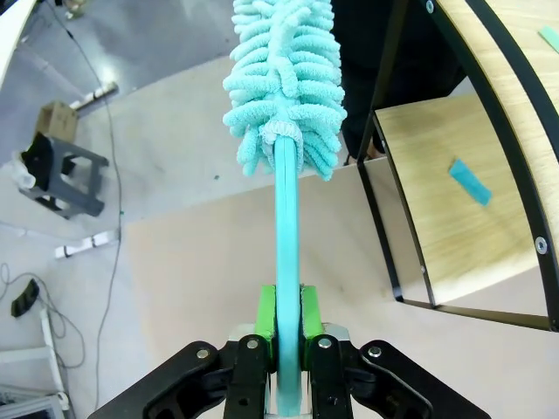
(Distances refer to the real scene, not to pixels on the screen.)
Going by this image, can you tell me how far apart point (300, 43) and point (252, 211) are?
33.5 cm

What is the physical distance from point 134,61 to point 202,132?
81.1 cm

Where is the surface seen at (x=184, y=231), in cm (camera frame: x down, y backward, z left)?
(2.6, -47.2, 15.2)

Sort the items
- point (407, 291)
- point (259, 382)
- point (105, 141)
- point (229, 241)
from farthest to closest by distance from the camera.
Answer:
point (105, 141) → point (229, 241) → point (407, 291) → point (259, 382)

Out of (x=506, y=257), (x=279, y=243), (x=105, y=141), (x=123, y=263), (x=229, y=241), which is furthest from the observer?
(x=105, y=141)

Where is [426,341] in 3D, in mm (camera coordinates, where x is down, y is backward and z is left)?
(179, -391, -201)

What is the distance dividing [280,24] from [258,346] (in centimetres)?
15.0

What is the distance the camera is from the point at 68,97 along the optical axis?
5.789 feet

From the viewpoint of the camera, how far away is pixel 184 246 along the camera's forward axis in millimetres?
467

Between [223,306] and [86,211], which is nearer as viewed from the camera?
[223,306]

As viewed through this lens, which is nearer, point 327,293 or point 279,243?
point 279,243

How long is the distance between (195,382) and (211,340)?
1.218 ft

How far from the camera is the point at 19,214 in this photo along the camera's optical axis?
1630mm

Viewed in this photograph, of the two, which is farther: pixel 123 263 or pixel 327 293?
pixel 123 263

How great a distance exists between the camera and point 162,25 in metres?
1.780

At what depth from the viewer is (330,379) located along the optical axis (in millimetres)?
84

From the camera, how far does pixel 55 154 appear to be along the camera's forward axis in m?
1.195

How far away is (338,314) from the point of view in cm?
41.7

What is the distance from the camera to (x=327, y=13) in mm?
152

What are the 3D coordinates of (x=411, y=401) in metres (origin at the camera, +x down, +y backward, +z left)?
(0.057, -0.079, -0.039)

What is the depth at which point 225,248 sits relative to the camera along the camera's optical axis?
458mm

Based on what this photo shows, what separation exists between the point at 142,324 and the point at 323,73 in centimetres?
45.9

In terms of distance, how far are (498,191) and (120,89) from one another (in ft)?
6.671
